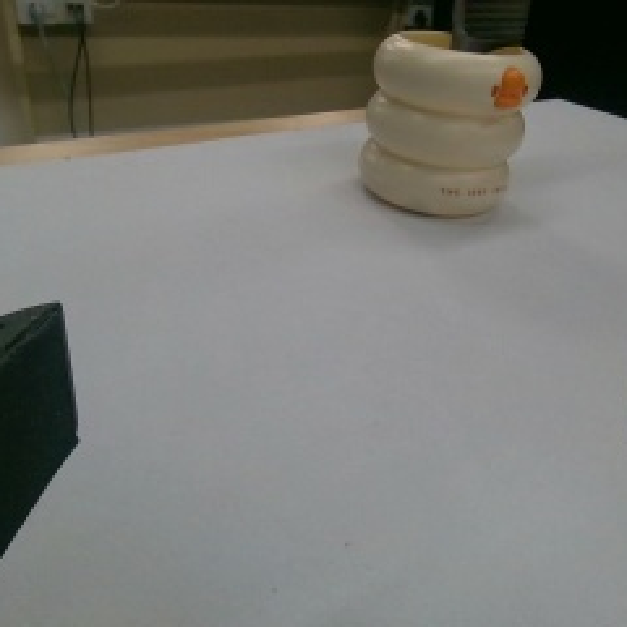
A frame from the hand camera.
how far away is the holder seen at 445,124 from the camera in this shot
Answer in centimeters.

I'd say 34 cm.

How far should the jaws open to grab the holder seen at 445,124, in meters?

0.10 m or so.

